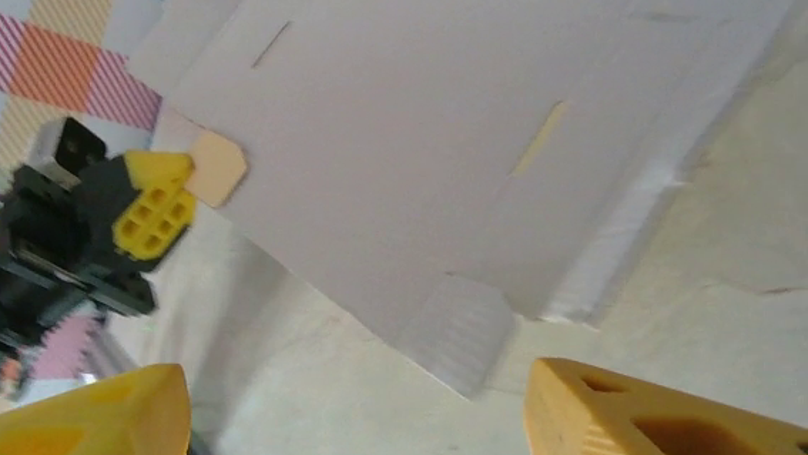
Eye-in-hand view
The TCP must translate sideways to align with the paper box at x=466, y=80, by 5.8cm to the right.
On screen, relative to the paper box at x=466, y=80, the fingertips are lower.
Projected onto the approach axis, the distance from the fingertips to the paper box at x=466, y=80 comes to 20.5cm.
